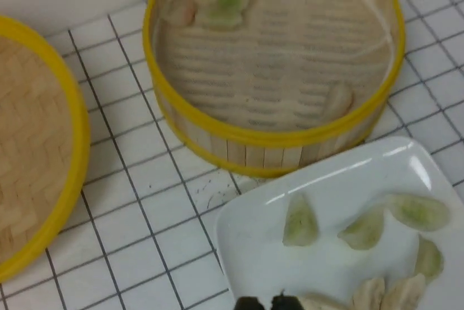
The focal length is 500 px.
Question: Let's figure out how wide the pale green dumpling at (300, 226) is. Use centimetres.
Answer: ~2.8 centimetres

